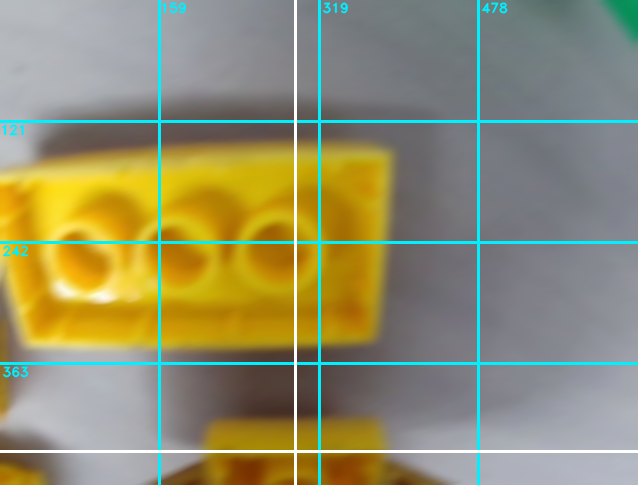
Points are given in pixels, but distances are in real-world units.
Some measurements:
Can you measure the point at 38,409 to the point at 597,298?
Straight line: 14.3 centimeters.
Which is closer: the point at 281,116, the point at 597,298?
the point at 281,116
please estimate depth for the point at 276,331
Its depth is about 7.1 centimeters.
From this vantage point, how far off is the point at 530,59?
Depth: 7.0 centimeters.
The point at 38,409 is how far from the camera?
Close to 8.7 centimeters.
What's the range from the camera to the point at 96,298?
I'd say 7.2 centimeters.
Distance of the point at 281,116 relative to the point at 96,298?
It comes to 4.5 centimeters.
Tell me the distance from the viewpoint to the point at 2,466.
That's 8.9 centimeters.
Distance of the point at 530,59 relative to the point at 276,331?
~6.8 centimeters
